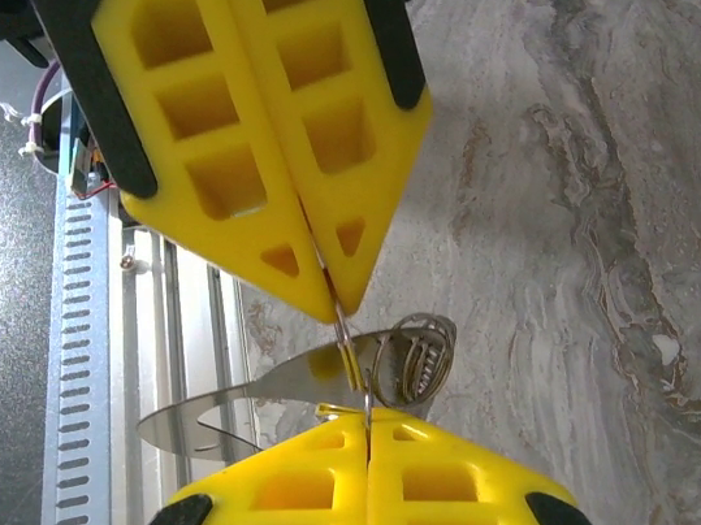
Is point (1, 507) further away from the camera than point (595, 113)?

No

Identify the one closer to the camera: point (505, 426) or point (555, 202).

Point (505, 426)

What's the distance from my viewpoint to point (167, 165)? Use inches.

3.0 inches

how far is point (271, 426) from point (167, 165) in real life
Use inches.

11.2 inches

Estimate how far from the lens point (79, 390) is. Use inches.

13.3 inches

